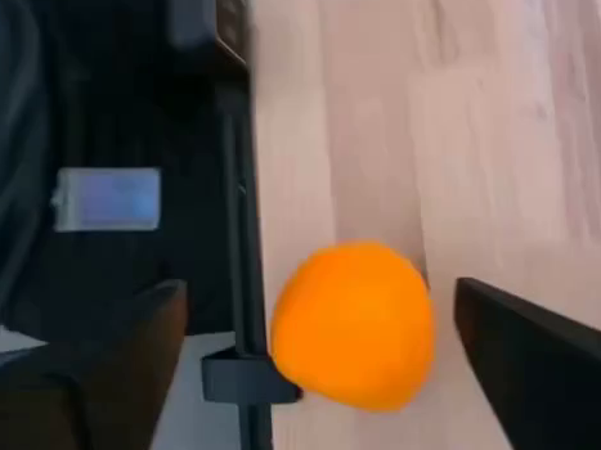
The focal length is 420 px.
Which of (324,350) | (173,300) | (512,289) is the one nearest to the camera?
(173,300)

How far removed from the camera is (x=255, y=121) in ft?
0.864

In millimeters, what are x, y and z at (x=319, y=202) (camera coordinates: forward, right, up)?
(245, 11, 13)

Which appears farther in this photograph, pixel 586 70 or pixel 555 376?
pixel 586 70

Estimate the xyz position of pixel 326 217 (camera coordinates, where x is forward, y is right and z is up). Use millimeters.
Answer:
(242, 15, 4)

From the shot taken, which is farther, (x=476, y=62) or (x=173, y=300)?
(x=476, y=62)

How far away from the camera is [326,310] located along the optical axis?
0.182 m

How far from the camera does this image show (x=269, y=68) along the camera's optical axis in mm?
266

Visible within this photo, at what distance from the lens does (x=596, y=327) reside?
0.657 ft

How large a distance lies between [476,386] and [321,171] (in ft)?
0.459

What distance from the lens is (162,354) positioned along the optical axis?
0.088 meters

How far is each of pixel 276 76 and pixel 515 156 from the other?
0.481 ft

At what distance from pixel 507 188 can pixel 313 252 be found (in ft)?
0.354

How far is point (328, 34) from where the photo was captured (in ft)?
0.847

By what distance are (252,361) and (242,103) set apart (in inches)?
6.11

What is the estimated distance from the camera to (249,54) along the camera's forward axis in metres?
0.245

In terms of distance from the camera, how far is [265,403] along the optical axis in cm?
22.5

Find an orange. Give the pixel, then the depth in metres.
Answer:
[354,328], 0.179 metres
